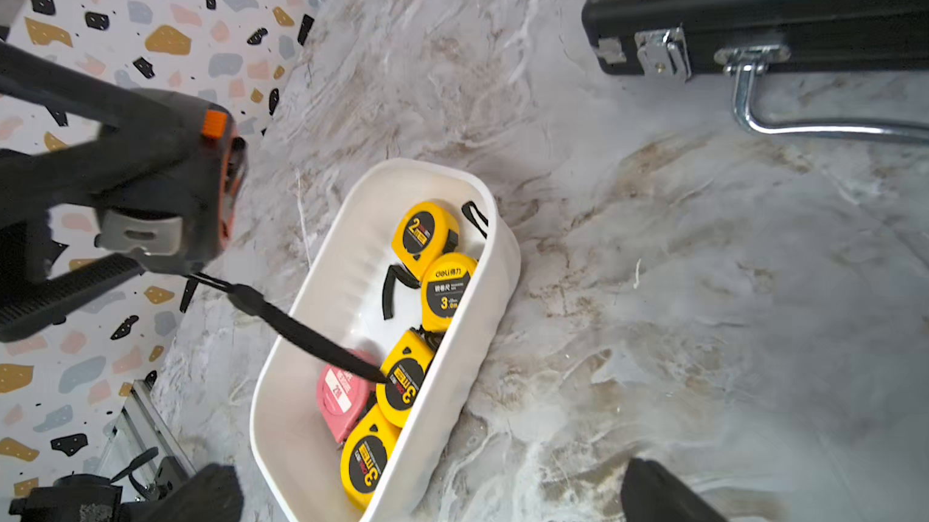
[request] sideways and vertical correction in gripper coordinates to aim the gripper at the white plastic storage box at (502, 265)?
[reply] right 4.4 centimetres and down 4.1 centimetres
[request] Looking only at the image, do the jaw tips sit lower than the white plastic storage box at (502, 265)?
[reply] yes
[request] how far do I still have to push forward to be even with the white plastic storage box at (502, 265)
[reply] 17.3 centimetres
